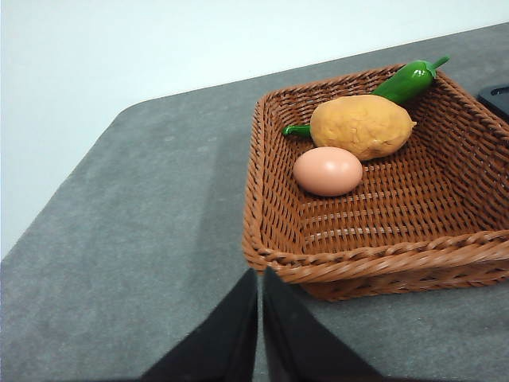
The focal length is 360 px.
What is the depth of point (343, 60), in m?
0.678
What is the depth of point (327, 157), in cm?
30.6
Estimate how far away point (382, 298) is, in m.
0.240
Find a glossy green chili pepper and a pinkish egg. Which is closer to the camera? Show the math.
Glossy green chili pepper: at (409, 80), depth ≈ 35.8 cm
Pinkish egg: at (327, 171), depth ≈ 30.0 cm
Depths: 30.0 < 35.8
Closer: pinkish egg
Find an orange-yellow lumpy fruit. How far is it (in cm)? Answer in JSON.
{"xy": [362, 125], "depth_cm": 32.1}
